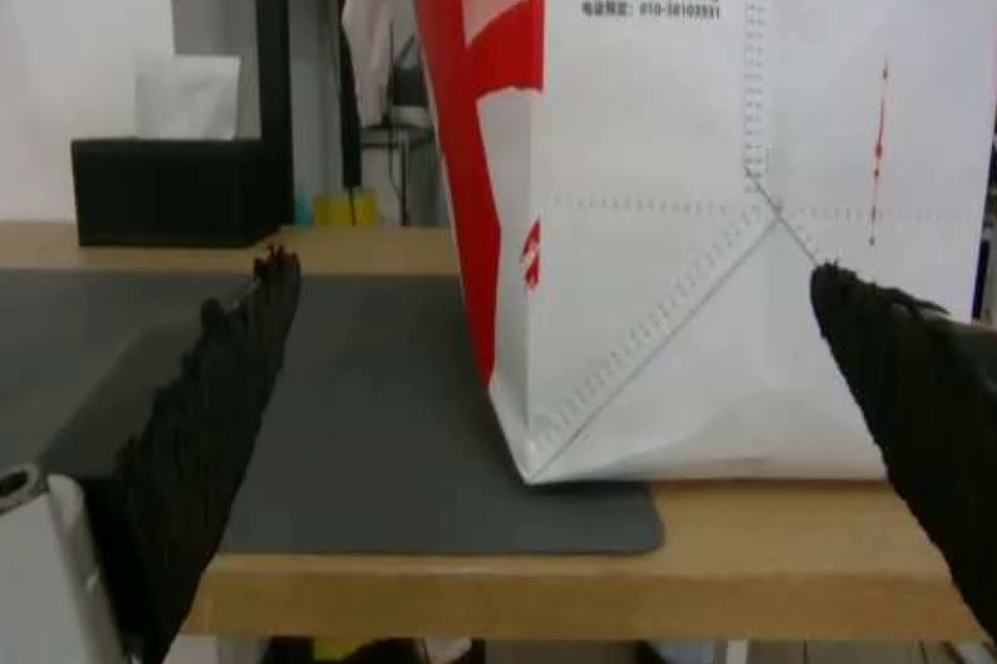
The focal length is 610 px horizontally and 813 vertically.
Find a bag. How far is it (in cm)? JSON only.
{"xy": [727, 138], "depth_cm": 25.3}
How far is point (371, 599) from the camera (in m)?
0.243
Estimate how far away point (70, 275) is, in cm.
57.9
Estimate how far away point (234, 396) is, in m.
0.095
